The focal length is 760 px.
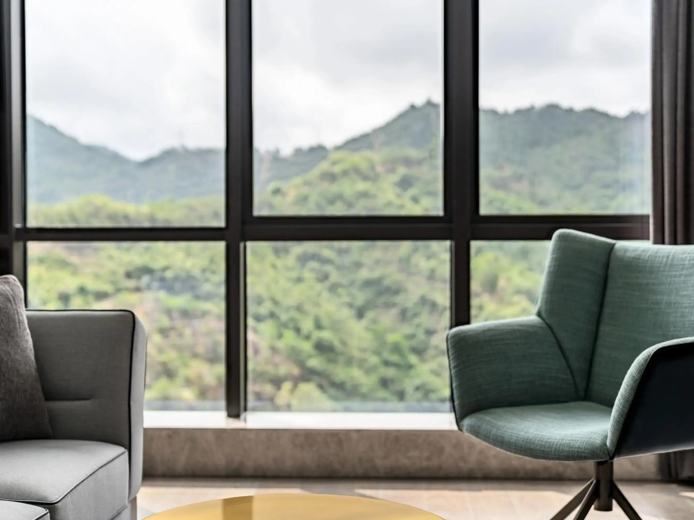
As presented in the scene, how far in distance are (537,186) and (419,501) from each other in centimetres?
145

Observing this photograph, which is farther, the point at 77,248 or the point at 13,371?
the point at 77,248

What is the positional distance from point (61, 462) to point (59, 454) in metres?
0.07

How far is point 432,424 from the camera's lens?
328 centimetres

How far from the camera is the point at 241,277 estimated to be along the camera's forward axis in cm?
343

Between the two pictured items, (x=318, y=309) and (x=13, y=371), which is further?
(x=318, y=309)

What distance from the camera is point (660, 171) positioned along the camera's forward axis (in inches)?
123

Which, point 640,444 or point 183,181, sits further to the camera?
point 183,181

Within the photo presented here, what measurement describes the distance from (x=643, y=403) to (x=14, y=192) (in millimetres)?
2801

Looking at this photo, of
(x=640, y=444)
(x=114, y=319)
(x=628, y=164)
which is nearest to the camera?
(x=640, y=444)

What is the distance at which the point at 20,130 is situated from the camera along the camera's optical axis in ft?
11.6

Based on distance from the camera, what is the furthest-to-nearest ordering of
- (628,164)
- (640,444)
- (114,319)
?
1. (628,164)
2. (114,319)
3. (640,444)

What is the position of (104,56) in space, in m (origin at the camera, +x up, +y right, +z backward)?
(0.93, -1.10, -3.49)

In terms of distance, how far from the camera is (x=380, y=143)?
342 centimetres

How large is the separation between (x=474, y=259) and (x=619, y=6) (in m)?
1.27

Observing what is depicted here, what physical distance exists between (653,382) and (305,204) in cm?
184

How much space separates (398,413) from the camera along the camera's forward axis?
135 inches

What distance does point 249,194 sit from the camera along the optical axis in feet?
11.3

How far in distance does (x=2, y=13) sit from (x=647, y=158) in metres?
2.96

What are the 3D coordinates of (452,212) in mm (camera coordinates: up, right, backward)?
(211, 469, -3356)

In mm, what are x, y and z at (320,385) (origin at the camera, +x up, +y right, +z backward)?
(-569, -119, -3455)

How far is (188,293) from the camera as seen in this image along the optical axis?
3.49 m

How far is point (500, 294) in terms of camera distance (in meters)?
3.38
